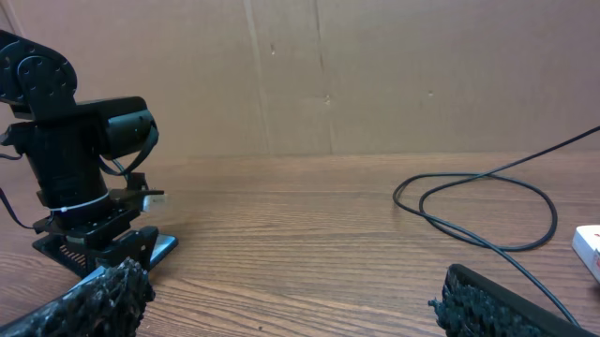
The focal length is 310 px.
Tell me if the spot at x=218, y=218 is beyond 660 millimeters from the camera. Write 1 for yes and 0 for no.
0

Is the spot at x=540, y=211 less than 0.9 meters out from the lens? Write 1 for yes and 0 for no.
1

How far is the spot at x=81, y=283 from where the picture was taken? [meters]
roughly 0.376 meters

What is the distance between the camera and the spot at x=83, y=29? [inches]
roughly 29.1 inches

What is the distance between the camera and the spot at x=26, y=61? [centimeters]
roughly 26.8 centimeters

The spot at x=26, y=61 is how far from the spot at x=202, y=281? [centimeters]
roughly 28.3 centimeters

